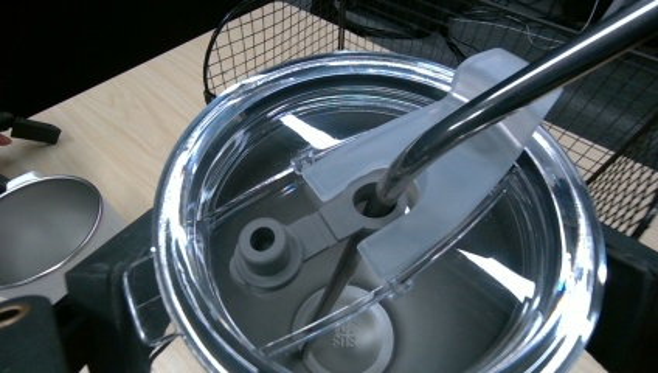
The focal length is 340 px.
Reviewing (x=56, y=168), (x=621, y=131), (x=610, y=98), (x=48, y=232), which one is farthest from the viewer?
(x=610, y=98)

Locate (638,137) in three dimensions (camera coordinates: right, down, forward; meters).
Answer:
(0.252, -0.040, 0.273)

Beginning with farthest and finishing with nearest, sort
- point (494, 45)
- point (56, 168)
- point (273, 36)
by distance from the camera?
point (494, 45)
point (273, 36)
point (56, 168)

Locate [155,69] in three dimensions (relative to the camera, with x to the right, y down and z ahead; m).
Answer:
(-0.256, -0.174, 0.498)

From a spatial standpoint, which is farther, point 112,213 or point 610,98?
point 610,98

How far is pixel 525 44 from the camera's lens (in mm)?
1645

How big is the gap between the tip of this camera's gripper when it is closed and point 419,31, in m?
1.828

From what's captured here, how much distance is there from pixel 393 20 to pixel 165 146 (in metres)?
1.651

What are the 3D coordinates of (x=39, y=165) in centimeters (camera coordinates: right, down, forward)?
(-33.4, -2.4, 38.7)

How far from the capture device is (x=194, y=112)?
0.443 metres

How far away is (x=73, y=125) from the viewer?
42.8cm

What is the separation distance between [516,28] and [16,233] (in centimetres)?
206.6

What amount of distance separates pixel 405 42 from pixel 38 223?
1684mm

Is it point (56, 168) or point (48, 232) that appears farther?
point (56, 168)

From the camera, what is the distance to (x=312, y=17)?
606 mm

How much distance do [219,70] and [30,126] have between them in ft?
0.774

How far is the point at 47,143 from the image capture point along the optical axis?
16.04 inches

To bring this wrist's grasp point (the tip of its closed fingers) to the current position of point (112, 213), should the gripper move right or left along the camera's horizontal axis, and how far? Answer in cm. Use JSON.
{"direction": "left", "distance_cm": 17.1}

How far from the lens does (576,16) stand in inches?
65.69

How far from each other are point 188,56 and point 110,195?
26.2 centimetres

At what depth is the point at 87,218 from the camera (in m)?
0.262

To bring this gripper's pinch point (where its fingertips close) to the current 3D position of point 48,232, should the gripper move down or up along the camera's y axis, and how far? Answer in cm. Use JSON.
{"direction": "down", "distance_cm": 3.0}

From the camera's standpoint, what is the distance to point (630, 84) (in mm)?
1508

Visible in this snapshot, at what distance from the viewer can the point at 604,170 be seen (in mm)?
311

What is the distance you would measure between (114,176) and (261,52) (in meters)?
0.286

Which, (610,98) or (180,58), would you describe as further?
(610,98)

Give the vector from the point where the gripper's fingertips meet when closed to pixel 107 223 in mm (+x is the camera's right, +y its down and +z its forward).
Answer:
(-166, 20, 127)
